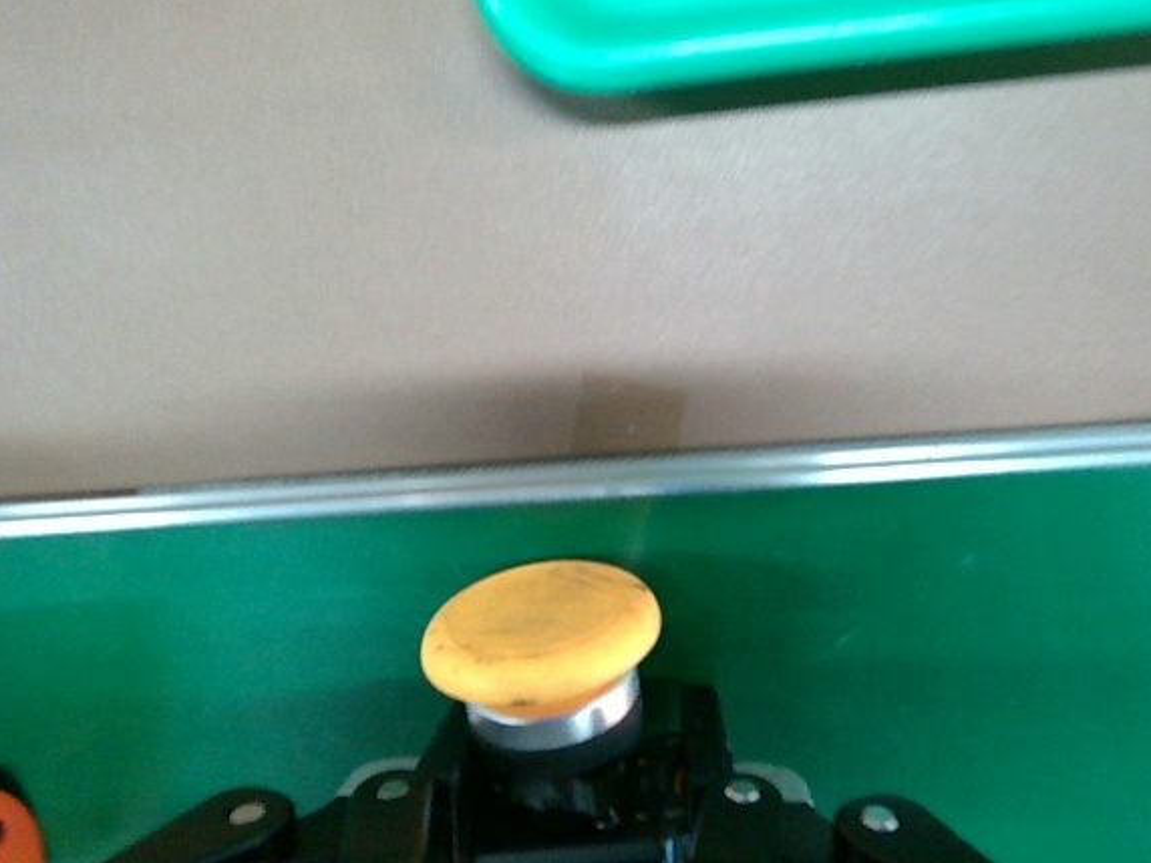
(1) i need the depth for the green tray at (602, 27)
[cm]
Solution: ~18.5 centimeters
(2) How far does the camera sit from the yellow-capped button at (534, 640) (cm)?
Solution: ~13.0 centimeters
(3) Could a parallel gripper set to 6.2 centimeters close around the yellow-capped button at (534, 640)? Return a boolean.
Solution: true
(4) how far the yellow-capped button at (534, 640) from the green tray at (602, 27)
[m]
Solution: ~0.144 meters
